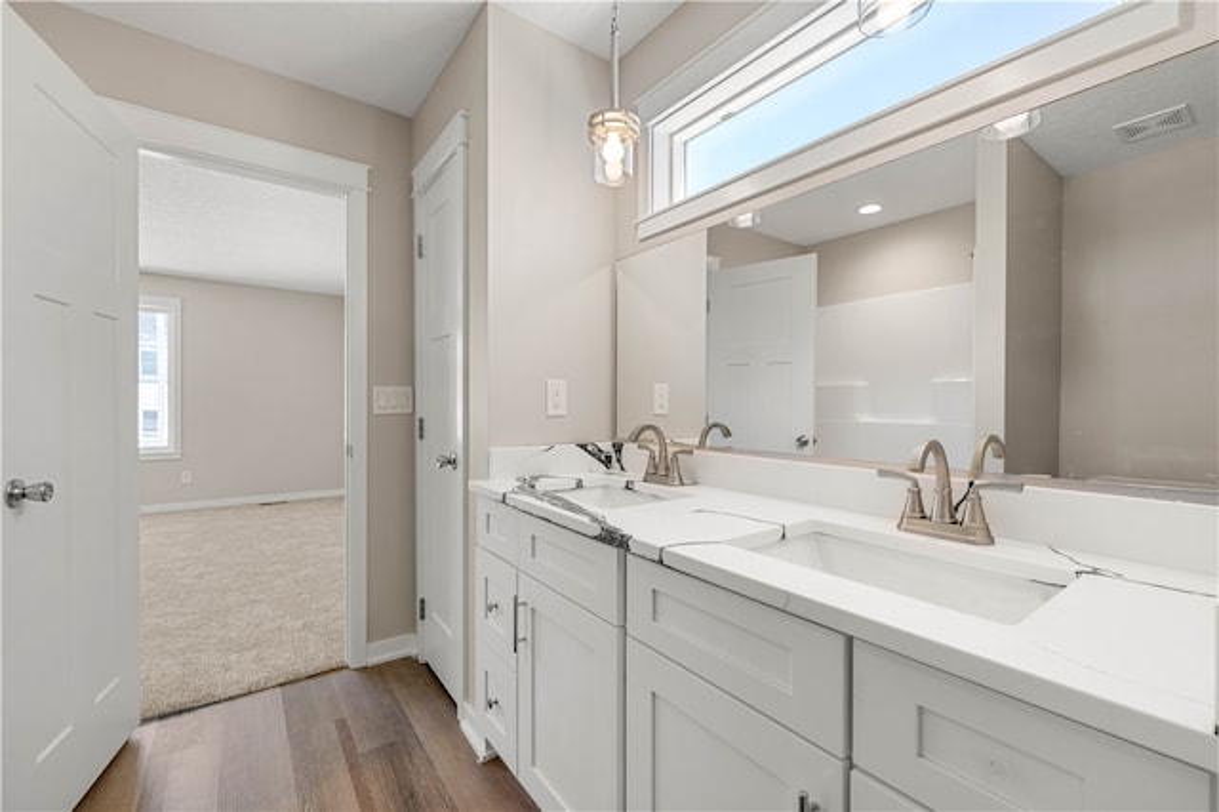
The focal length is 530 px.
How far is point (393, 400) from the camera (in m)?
2.419
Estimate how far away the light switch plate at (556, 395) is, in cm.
189.7
